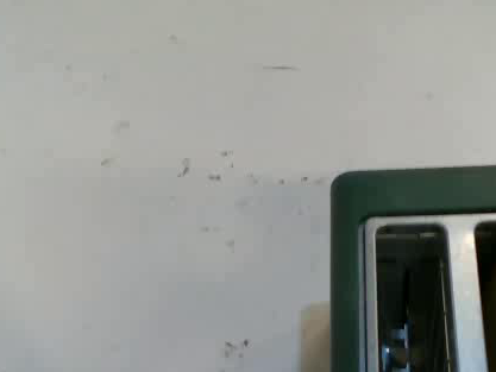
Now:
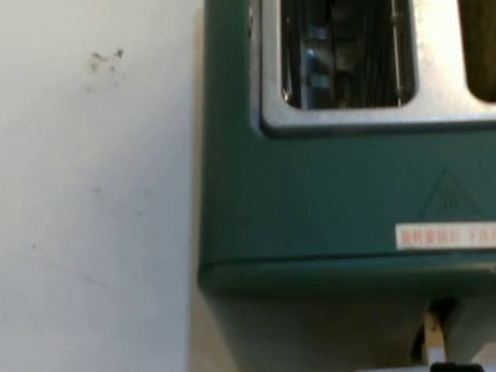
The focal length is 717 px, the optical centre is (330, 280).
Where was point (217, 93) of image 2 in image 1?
out of view
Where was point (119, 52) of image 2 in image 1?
[245, 342]
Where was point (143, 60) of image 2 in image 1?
[263, 348]
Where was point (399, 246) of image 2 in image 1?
out of view
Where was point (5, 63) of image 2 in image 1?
[162, 349]
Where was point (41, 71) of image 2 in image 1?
[188, 356]
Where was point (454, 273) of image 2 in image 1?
out of view
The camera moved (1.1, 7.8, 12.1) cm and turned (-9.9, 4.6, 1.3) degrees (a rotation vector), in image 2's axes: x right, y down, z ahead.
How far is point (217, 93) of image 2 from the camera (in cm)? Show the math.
Match in image 1: out of view, so can't triangulate
Estimated depth: about 19.0 cm
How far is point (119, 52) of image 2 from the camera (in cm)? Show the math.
Match in image 1: (245, 342)
Lens distortion: small
Without the rotation = (245, 342) rotated by (9.9, -4.6, -1.3) degrees = (186, 220)
Parallax in y = 220 - 52 = 168 px
Pixels from centre = 220 - 280 = -60 px
Depth = (focal length * move down - pixels from centre * move ahead) / parallax = (717 * 7.8 - (-60) * 12.1) / 168 = (5592.6 - (-726)) / 168 = 6318.6 / 168 = 37.6 cm
